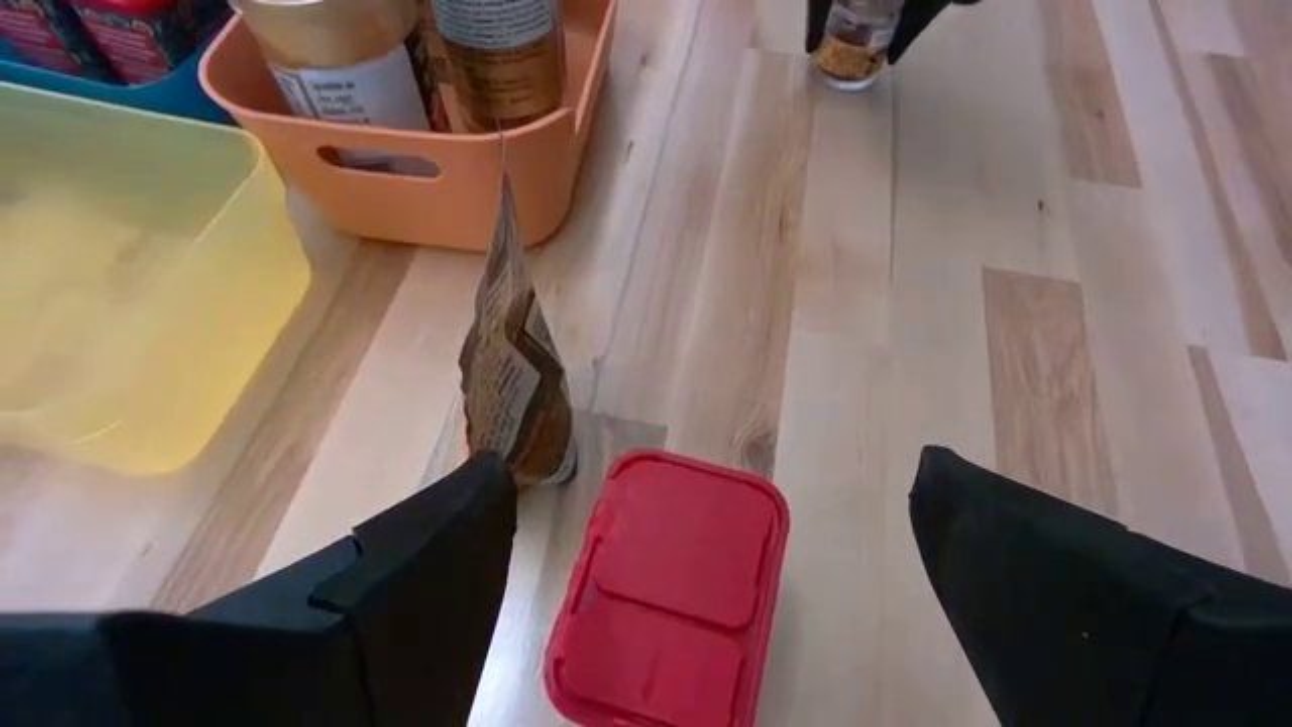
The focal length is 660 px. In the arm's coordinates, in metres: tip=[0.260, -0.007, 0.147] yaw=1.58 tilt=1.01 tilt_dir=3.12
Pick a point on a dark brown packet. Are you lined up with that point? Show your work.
Dark brown packet: at (509, 362)
Where the gripper would land, going straight down: (685, 592)
Offset right in the image ~ -0.053 m
Offset up in the image ~ 0.077 m
Image right, in the arm's axes = (cos(yaw), sin(yaw)) = (cos(1.58), sin(1.58)) = (-0.009, 1.000)
Image up, in the arm's axes = (-sin(yaw), cos(yaw)) = (-1.000, -0.009)
Move = offset right * image right + offset up * image up = -0.053 * (-0.009, 1.000) + 0.077 * (-1.000, -0.009) = (-0.077, -0.054) m
Goal = tip + move = (0.260, -0.007) + (-0.077, -0.054) = (0.183, -0.061) m
Distance to move = sqrt((-0.077)**2 + (-0.054)**2) = 0.094 m
Lined up (within 0.02 m)? 0.094 >= 0.02, so no
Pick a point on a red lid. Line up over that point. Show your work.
Red lid: at (657, 647)
Where the gripper would land, going straight down: (685, 592)
Offset right in the image ~ -0.006 m
Offset up in the image ~ -0.012 m
Image right, in the arm's axes = (cos(yaw), sin(yaw)) = (cos(1.58), sin(1.58)) = (-0.009, 1.000)
Image up, in the arm's axes = (-sin(yaw), cos(yaw)) = (-1.000, -0.009)
Move = offset right * image right + offset up * image up = -0.006 * (-0.009, 1.000) + (-0.012) * (-1.000, -0.009) = (0.012, -0.006) m
Goal = tip + move = (0.260, -0.007) + (0.012, -0.006) = (0.272, -0.013) m
Distance to move = sqrt(0.012**2 + (-0.006)**2) = 0.013 m
Lined up before the move (within 0.02 m)? 0.013 < 0.02, so yes
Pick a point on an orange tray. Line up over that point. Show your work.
Orange tray: at (424, 211)
Where the gripper would land, going straight down: (685, 592)
Offset right in the image ~ -0.104 m
Offset up in the image ~ 0.170 m
Image right, in the arm's axes = (cos(yaw), sin(yaw)) = (cos(1.58), sin(1.58)) = (-0.009, 1.000)
Image up, in the arm's axes = (-sin(yaw), cos(yaw)) = (-1.000, -0.009)
Move = offset right * image right + offset up * image up = -0.104 * (-0.009, 1.000) + 0.170 * (-1.000, -0.009) = (-0.169, -0.106) m
Goal = tip + move = (0.260, -0.007) + (-0.169, -0.106) = (0.091, -0.113) m
Distance to move = sqrt((-0.169)**2 + (-0.106)**2) = 0.199 m
Lined up before the move (within 0.02 m)? 0.199 >= 0.02, so no
